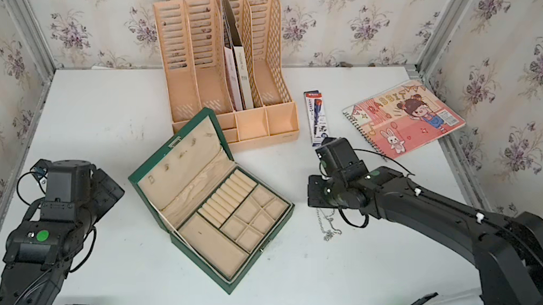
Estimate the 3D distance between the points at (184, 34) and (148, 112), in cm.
24.3
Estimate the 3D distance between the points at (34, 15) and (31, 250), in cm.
81.4
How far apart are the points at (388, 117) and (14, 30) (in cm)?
106.9
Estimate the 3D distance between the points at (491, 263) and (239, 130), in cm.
64.6
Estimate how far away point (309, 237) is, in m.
0.888
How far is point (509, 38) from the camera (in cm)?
94.1
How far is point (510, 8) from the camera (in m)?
0.938
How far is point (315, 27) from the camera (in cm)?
117.9
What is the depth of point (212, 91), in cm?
117.2
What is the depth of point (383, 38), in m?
1.200
